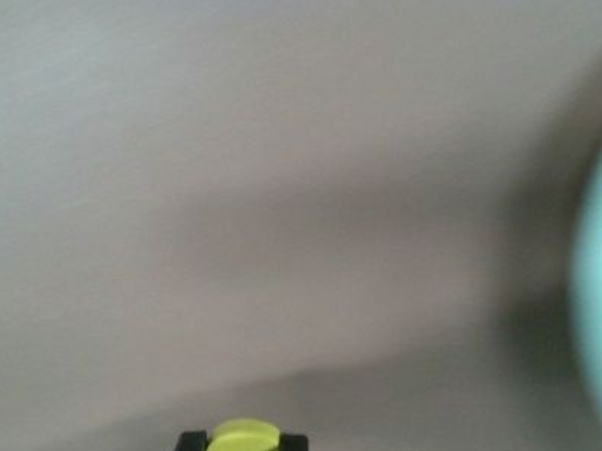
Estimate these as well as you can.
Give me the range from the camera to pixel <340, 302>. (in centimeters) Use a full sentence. As far as I can tell, pixel <340, 302> is 20.3 cm from the camera.
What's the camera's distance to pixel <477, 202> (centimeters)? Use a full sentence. From where the picture was taken, pixel <477, 202> is about 20.1 cm away.
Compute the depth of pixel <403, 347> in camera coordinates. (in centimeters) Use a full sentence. In camera coordinates, pixel <403, 347> has a depth of 20.7 cm.
